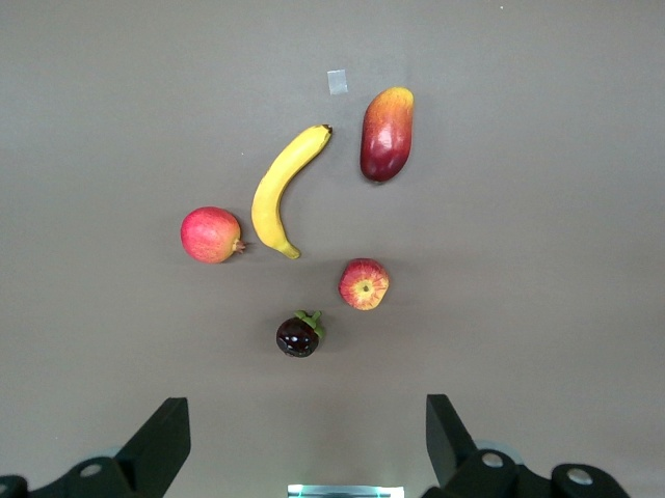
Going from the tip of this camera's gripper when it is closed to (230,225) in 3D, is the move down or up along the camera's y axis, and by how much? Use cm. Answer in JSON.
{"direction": "up", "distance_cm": 10.0}

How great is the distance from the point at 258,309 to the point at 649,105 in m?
0.611

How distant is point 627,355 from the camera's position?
0.608 m

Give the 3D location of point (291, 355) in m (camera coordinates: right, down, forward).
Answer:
(-0.064, 0.148, 0.584)

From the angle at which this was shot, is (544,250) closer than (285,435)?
Yes

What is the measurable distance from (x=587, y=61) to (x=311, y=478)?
2.465 ft

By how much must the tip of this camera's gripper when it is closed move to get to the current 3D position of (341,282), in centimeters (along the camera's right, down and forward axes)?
(1.8, -2.3, 38.4)

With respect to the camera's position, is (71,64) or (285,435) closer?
(71,64)

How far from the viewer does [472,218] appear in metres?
0.571

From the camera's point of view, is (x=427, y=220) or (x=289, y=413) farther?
(x=289, y=413)

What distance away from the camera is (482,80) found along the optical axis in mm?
532

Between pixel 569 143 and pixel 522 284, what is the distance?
206 mm

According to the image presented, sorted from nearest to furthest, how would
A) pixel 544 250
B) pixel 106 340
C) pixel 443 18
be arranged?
pixel 443 18 < pixel 544 250 < pixel 106 340

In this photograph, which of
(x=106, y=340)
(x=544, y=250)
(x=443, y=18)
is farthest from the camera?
(x=106, y=340)

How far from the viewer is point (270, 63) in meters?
0.536

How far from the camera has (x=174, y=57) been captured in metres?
0.538

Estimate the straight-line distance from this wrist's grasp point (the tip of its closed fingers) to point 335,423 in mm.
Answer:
534

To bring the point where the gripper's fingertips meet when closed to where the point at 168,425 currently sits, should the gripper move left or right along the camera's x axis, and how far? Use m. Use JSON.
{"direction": "left", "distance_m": 0.045}

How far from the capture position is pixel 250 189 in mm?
574

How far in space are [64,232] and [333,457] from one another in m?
0.550

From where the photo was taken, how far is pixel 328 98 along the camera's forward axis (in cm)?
54.4

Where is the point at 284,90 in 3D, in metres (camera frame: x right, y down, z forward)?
(-0.070, -0.221, 0.543)

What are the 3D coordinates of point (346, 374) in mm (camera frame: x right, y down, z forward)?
(17, 189, 632)

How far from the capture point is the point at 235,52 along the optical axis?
0.535 meters

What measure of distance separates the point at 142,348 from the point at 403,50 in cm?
58.6

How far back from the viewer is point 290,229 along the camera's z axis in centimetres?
58.5

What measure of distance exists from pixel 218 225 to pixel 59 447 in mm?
511
